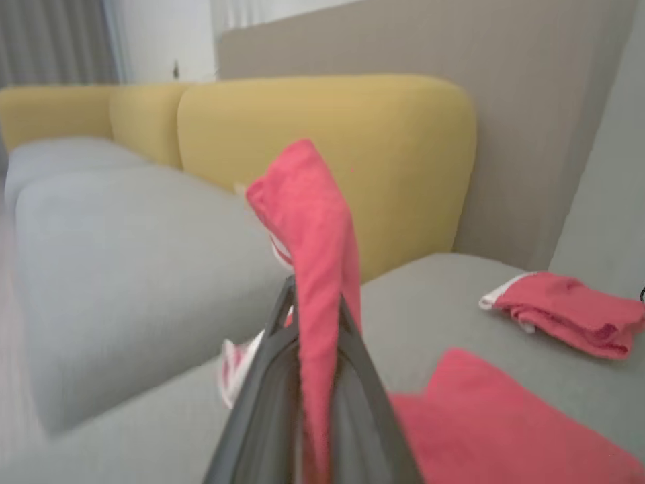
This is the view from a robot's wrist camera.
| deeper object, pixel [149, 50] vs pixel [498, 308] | pixel [149, 50] |
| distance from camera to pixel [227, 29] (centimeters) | 157.0 |
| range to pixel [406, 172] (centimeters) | 64.4 |
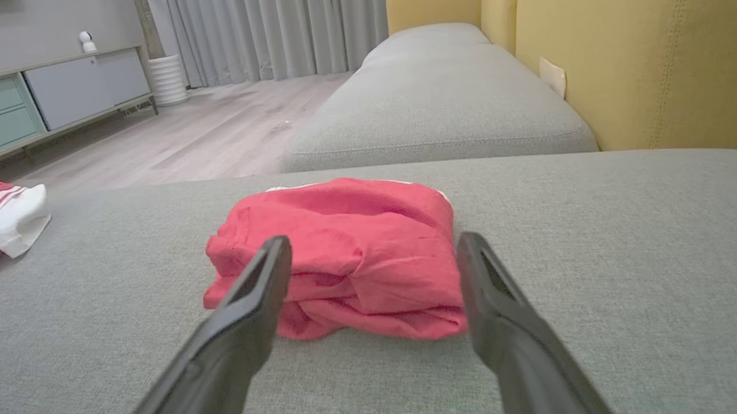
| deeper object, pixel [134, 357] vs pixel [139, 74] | pixel [139, 74] |
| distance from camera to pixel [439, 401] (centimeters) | 20.2 |
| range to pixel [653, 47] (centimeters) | 54.7 |
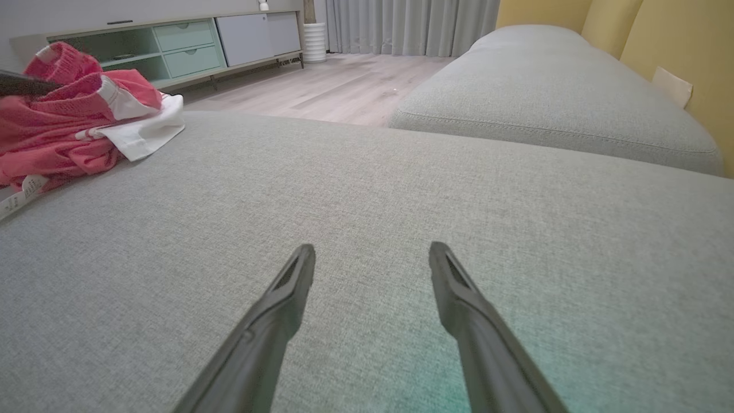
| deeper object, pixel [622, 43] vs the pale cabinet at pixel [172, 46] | pale cabinet at pixel [172, 46] |
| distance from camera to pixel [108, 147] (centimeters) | 27.2 |
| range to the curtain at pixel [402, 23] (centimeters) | 327.0 |
